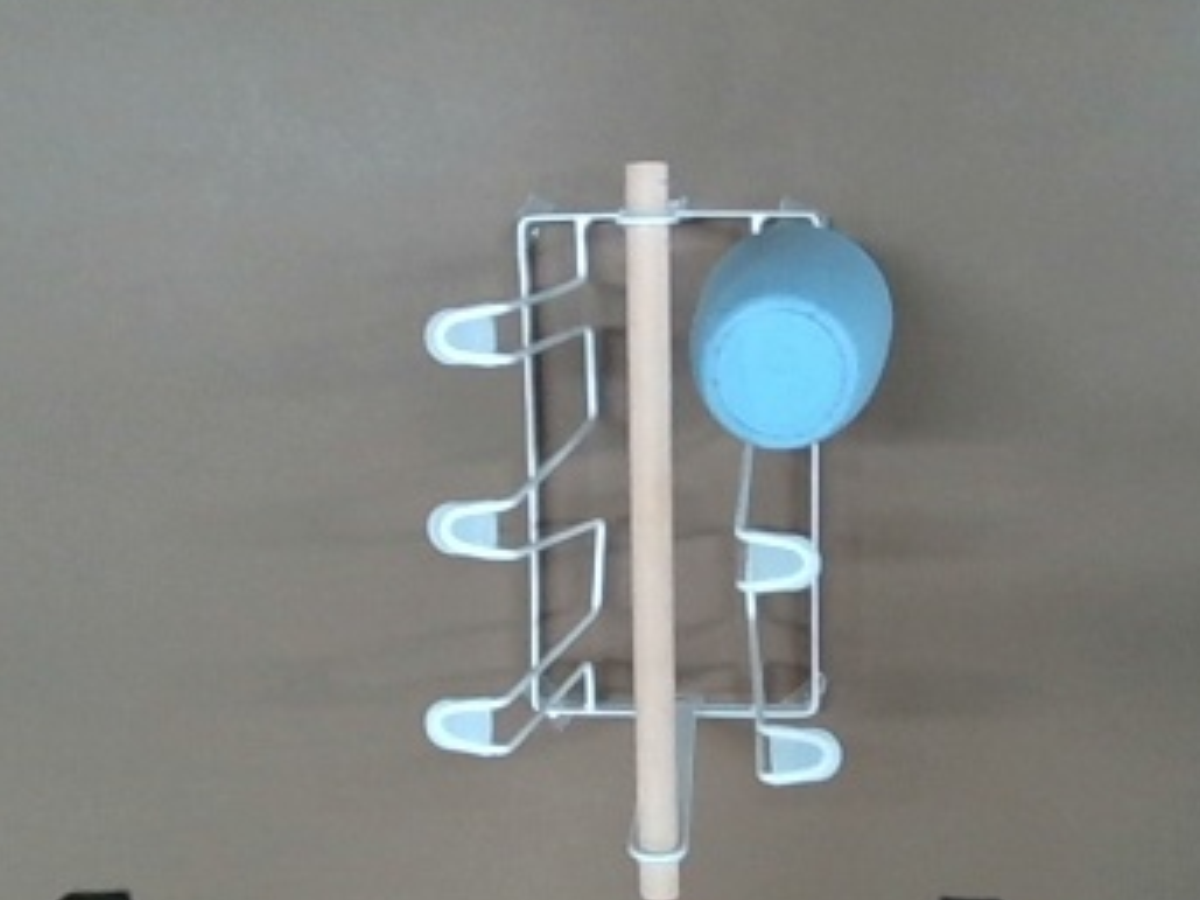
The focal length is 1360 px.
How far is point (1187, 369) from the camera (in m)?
0.59
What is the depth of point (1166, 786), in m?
0.62
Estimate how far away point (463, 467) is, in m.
0.63
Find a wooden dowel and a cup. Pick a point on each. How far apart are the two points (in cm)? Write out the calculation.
Wooden dowel: at (645, 551), depth ≈ 44.9 cm
Cup: at (792, 337), depth ≈ 44.4 cm
Difference across the image ≈ 8.5 cm
Depth difference = 44.9 − 44.4 = 0.5 cm
Straight-line distance = √(difference across the image² + depth difference²) = √(8.5² + 0.5²) = 8.5 cm
